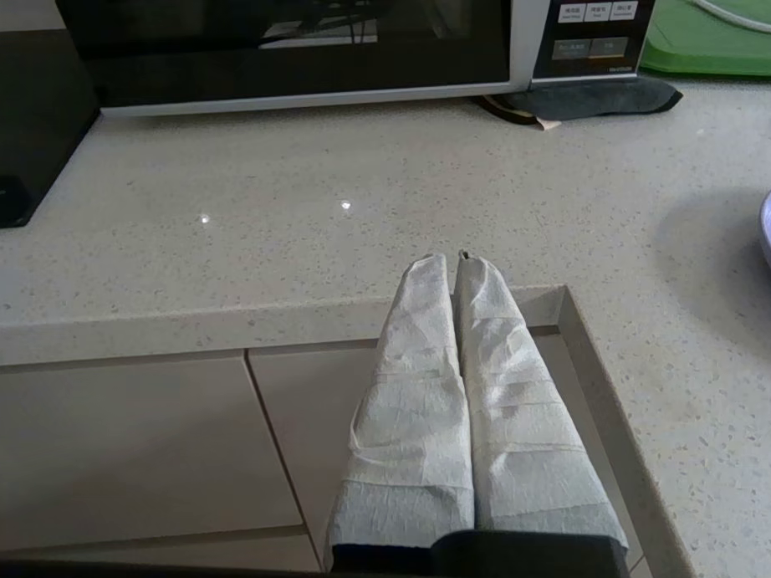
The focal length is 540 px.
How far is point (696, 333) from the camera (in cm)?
32.4
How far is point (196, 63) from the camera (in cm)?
45.8
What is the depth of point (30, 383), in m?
0.337
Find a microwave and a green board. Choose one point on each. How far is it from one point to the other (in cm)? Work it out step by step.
Microwave: pixel (180, 55), depth ≈ 45.2 cm
Green board: pixel (696, 44), depth ≈ 59.7 cm
Offset across the image ≈ 52.3 cm
Depth offset = 59.7 - 45.2 = 14.5 cm
Total distance = √(offset across the image² + depth offset²) = √(52.3² + 14.5²) = 54.3 cm
